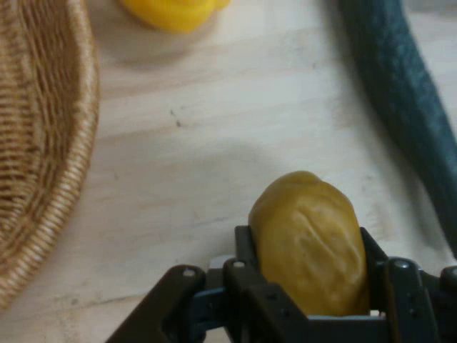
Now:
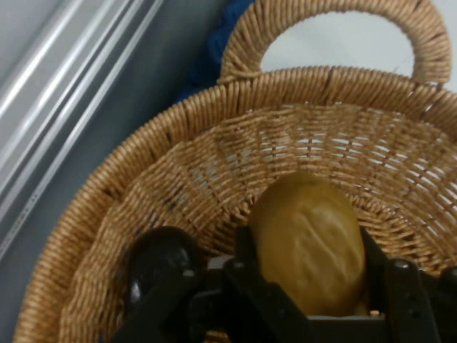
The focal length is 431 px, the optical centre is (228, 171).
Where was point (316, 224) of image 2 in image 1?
moved
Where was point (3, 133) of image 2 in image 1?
out of view
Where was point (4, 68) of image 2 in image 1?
out of view
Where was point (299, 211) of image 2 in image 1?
moved
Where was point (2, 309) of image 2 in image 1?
out of view
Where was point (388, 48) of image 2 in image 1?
out of view
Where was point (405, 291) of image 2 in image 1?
on the gripper
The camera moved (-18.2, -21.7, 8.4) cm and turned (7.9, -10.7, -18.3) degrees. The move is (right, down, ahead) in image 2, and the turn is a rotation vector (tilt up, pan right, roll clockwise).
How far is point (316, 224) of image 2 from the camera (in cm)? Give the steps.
Match in image 1: it moved, so can't triangulate
Depth ≈ 15.2 cm
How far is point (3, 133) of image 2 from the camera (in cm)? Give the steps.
Match in image 1: out of view, so can't triangulate
Depth ≈ 31.3 cm
